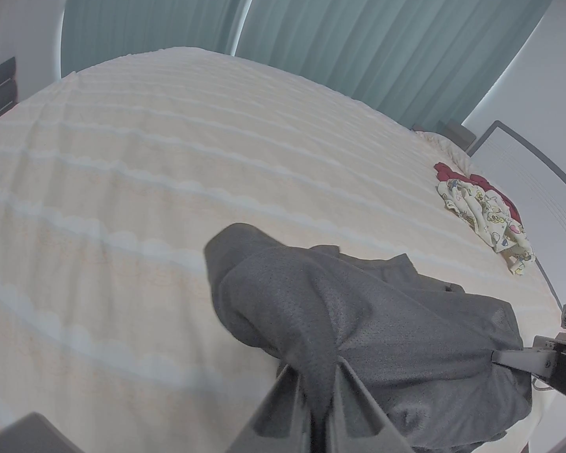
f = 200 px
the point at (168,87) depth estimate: 375 mm
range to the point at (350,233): 222 mm
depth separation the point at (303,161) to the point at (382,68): 808 mm
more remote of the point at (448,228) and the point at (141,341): the point at (448,228)
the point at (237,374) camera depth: 103 mm
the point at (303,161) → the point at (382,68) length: 1418 mm
